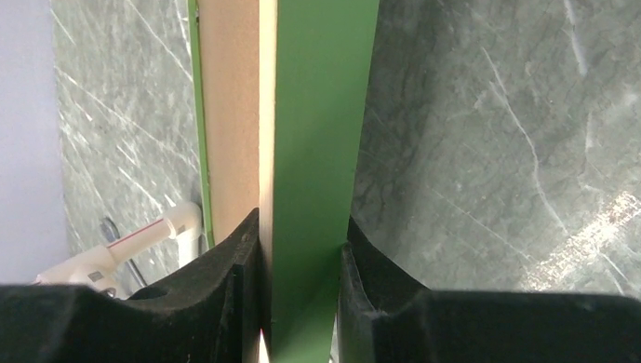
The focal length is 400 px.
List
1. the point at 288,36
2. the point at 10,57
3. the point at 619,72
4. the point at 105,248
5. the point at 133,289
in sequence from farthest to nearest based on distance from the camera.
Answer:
the point at 133,289 > the point at 10,57 > the point at 105,248 > the point at 619,72 > the point at 288,36

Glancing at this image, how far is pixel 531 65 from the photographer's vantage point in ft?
0.772

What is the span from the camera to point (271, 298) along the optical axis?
0.111 meters

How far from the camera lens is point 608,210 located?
9.61 inches

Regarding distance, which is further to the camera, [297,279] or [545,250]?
[545,250]

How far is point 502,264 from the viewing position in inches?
11.86

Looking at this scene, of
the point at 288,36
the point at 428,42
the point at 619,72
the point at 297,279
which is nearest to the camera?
the point at 288,36

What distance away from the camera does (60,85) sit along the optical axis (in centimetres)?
61.2

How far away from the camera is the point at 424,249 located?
13.29 inches

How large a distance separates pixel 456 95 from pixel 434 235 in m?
0.115

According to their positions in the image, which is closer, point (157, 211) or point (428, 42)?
point (428, 42)

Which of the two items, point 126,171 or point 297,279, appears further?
point 126,171

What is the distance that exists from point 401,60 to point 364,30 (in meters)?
0.207

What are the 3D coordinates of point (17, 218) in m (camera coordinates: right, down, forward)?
(-0.580, 0.070, 0.765)

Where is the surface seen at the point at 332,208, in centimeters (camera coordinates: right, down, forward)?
(0.3, 0.7, 10.5)

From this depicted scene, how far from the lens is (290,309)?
0.114m

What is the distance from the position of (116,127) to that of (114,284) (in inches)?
9.89

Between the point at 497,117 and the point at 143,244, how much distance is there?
0.386 meters

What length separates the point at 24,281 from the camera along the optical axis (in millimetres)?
912

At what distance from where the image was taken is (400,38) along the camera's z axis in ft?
0.899

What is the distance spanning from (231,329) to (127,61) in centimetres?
48.5

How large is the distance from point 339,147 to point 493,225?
233 mm

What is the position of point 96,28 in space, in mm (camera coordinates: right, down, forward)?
(-281, -192, 492)
